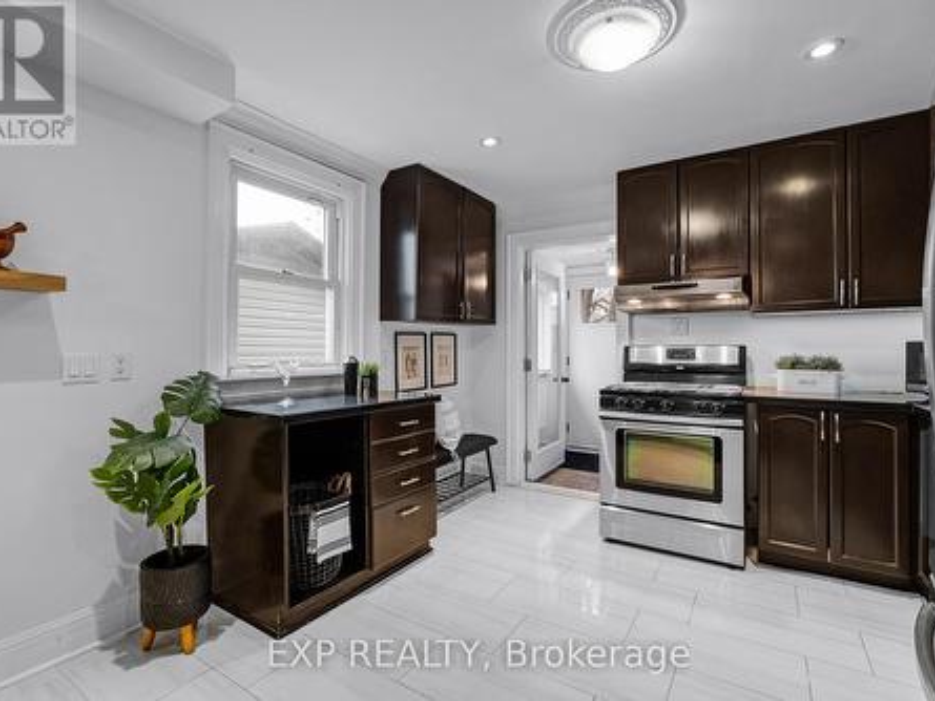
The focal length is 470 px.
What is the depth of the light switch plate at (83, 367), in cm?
192.3
